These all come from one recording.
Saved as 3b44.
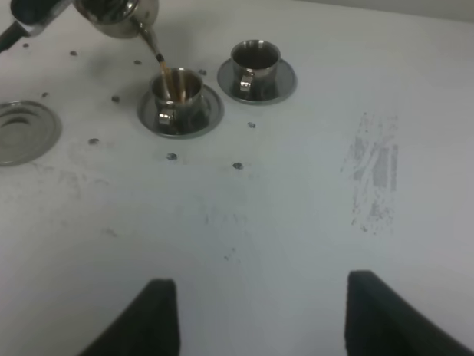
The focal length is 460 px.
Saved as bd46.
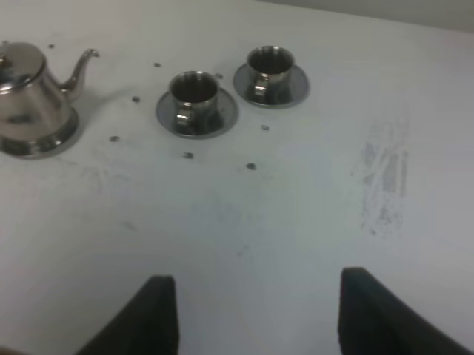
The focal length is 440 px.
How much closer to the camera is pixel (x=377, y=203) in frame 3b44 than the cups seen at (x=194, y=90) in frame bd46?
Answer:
0.074 meters.
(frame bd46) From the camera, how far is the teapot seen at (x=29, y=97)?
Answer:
0.430 meters.
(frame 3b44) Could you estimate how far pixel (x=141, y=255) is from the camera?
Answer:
0.404 meters.
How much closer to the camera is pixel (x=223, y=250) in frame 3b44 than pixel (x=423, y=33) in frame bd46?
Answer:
0.235 meters.
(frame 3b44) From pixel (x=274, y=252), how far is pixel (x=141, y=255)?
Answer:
0.116 meters.
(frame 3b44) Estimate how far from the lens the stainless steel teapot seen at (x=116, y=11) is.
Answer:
0.412 meters.
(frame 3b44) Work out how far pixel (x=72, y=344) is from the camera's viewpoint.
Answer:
0.354 meters.
